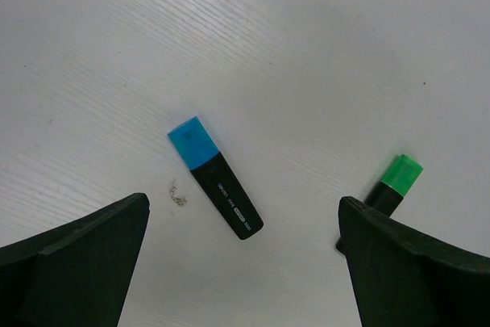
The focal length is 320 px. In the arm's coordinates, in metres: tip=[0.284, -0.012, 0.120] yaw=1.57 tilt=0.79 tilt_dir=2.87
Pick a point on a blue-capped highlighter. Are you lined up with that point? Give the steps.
Blue-capped highlighter: pixel (214, 177)
Where the gripper would land if it went straight down: (214, 171)
Offset right in the image ≈ 0.000 m
Offset up in the image ≈ -0.004 m
Image right, in the arm's axes = (cos(yaw), sin(yaw)) = (cos(1.57), sin(1.57)) = (0.001, 1.000)
Image up, in the arm's axes = (-sin(yaw), cos(yaw)) = (-1.000, 0.001)
Move = offset right × image right + offset up × image up = 0.000 × (0.001, 1.000) + (-0.004) × (-1.000, 0.001) = (0.004, 0.000) m
New position = tip + move = (0.284, -0.012) + (0.004, 0.000) = (0.288, -0.012) m
Length of the move = √(0.004² + 0.000²) = 0.004 m
Lined up (within 0.02 m)? 0.004 < 0.02, so yes
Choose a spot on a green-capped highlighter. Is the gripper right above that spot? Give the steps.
Green-capped highlighter: pixel (397, 177)
Where the gripper would land if it went straight down: (214, 171)
Offset right in the image ≈ 0.161 m
Offset up in the image ≈ -0.010 m
Image right, in the arm's axes = (cos(yaw), sin(yaw)) = (cos(1.57), sin(1.57)) = (0.001, 1.000)
Image up, in the arm's axes = (-sin(yaw), cos(yaw)) = (-1.000, 0.001)
Move = offset right × image right + offset up × image up = 0.161 × (0.001, 1.000) + (-0.010) × (-1.000, 0.001) = (0.010, 0.161) m
New position = tip + move = (0.284, -0.012) + (0.010, 0.161) = (0.294, 0.149) m
Length of the move = √(0.010² + 0.161²) = 0.161 m
Lined up (within 0.02 m)? 0.161 ≥ 0.02, so no
